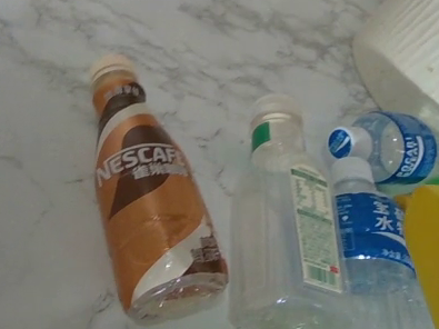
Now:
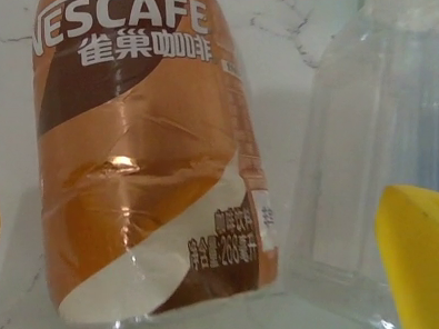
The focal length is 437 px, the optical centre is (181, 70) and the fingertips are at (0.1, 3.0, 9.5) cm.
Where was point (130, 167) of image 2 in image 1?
[163, 218]
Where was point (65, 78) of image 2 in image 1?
[126, 185]
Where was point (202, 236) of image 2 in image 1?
[196, 248]
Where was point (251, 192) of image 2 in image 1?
[213, 233]
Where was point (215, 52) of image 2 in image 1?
[188, 174]
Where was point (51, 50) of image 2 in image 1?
[117, 174]
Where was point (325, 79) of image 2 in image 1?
[236, 200]
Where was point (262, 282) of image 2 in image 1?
[223, 271]
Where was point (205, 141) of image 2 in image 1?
[190, 209]
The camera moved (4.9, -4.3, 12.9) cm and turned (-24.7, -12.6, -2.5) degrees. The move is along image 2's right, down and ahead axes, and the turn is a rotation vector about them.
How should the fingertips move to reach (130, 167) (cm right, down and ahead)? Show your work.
In image 1: (163, 218)
Lens distortion: small
Without the rotation = (163, 218) rotated by (24.7, 12.6, 2.5) degrees = (258, 25)
Parallax in y = 25 - 167 = -142 px
Pixels from centre = 25 - 70 = -45 px
Depth = (focal length * move down - pixels from centre * move ahead) / parallax = (437 * (-4.3) - (-45) * 12.9) / (-142) = (-1879.1 - (-580.5)) / (-142) = -1298.6 / (-142) = 9.1 cm
Right of the camera = (x - centre x) * depth / focal length = (130 - 181) * 9.1 / 437 = -1.1 cm
Down from the camera = (y - centre y) * depth / focal length = (167 - 70) * 9.1 / 437 = 2.0 cm
From the fingertips = (right, down, depth) - fingertips = (-1.1, 2.0, 9.1) - (0.1, 3.0, 9.5) = (-1.2, -1.0, -0.4) cm
Would closing now pinch that exact spot? yes
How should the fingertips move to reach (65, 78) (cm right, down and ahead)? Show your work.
In image 1: (126, 185)
Lens distortion: small
Without the rotation = (126, 185) rotated by (24.7, 12.6, 2.5) degrees = (223, -8)
Parallax in x = 223 - 65 = 158 px
Pixels from centre = 223 - 181 = 42 px
Depth = (focal length * move right - pixels from centre * move ahead) / parallax = (437 * 4.9 - 42 * 12.9) / 158 = (2141.3 - 541.8) / 158 = 1599.5 / 158 = 10.1 cm
Right of the camera = (x - centre x) * depth / focal length = (65 - 181) * 10.1 / 437 = -2.7 cm
Down from the camera = (y - centre y) * depth / focal length = (78 - 70) * 10.1 / 437 = 0.2 cm
From the fingertips = (right, down, depth) - fingertips = (-2.7, 0.2, 10.1) - (0.1, 3.0, 9.5) = (-2.8, -2.8, 0.6) cm
Would closing now pinch that exact spot? no
